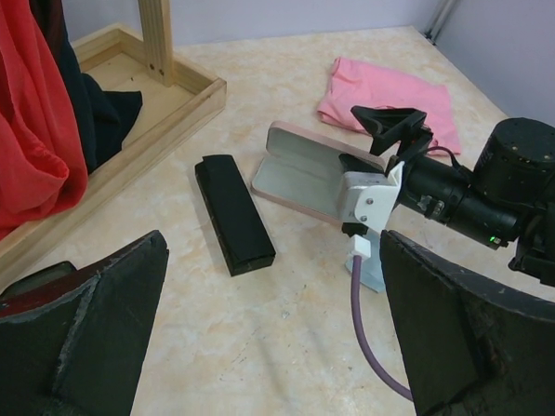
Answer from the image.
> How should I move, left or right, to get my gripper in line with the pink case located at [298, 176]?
Confirmed: right.
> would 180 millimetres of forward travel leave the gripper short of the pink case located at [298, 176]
Yes.
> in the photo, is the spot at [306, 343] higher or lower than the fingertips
The spot at [306, 343] is lower in the photo.
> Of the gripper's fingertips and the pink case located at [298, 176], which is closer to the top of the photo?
The pink case located at [298, 176] is closer to the top edge than the gripper's fingertips.
